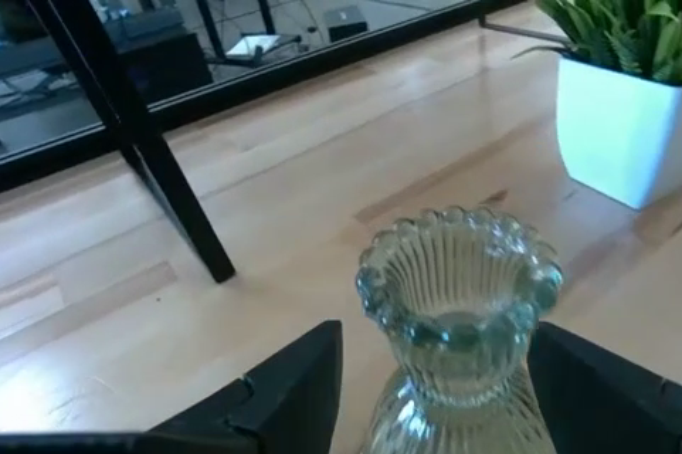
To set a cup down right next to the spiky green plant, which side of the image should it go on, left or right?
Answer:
Right.
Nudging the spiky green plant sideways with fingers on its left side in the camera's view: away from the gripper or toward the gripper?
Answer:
Away from the gripper.
